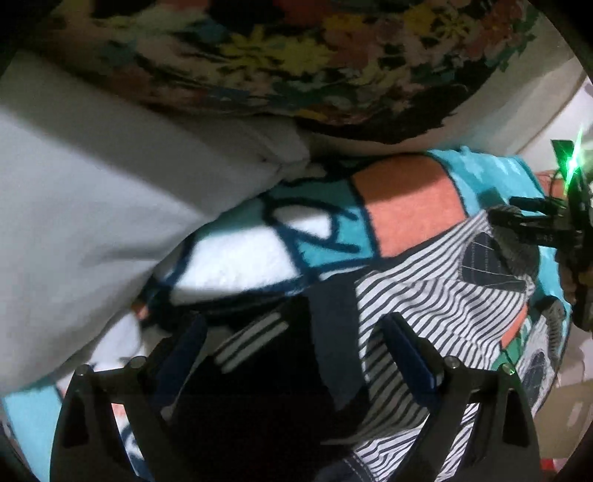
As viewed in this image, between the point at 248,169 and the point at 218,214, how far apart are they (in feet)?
0.10

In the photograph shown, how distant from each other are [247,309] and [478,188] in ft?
0.98

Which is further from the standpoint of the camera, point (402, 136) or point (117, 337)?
point (402, 136)

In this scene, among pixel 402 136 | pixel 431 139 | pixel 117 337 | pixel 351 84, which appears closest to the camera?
pixel 351 84

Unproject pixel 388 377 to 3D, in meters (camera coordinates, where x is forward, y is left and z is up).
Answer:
(0.098, -0.049, -0.067)

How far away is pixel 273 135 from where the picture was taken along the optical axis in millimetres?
114

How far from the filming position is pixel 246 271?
131 millimetres

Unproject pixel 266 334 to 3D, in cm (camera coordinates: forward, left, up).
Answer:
(10.8, 1.4, -4.2)

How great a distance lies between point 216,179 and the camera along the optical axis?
0.10 meters

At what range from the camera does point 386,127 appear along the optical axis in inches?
3.97

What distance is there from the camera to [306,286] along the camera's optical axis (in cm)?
13.4

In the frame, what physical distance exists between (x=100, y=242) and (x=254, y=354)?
3.38 inches

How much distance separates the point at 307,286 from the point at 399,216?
9.3 centimetres

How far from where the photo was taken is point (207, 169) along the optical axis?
9.6cm

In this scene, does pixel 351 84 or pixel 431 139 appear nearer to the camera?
pixel 351 84

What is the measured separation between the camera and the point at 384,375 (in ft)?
0.33

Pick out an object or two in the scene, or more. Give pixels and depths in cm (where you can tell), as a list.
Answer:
- striped navy-and-white pants (426,296): 13.2 cm
- turquoise blanket (325,208): 15.4 cm
- floral cushion (297,55): 4.8 cm
- white pillow (93,203)

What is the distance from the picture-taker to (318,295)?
118 mm
